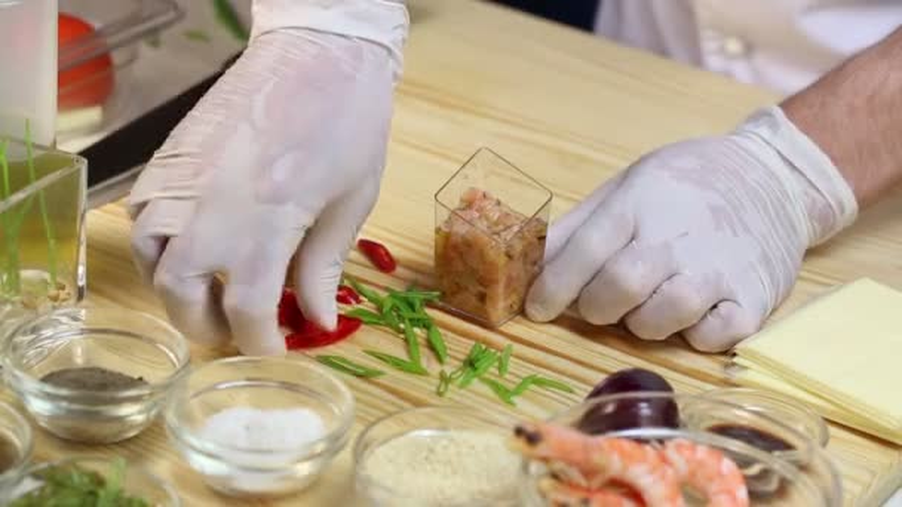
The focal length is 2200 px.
i need the depth for the square glass cup at pixel [488, 237]
Reply in plain English.
The camera is 98.3 cm from the square glass cup at pixel [488, 237].
need distance the white latex glove at pixel [696, 234] to the glass bowl at pixel [258, 396]
Reply in plain English.
It's about 22.8 cm.
Depth reading at the white latex glove at pixel [696, 234]? Reply in plain English.
It's 100.5 cm away.
Find the distance between the spot at pixel [109, 352] and the camera. Reply in plain English.
It's about 92.4 cm away.
How much is the distance from the square glass cup at pixel [488, 237] to the spot at pixel [229, 89]? Reply in plain English.
I'd say 13.3 cm.
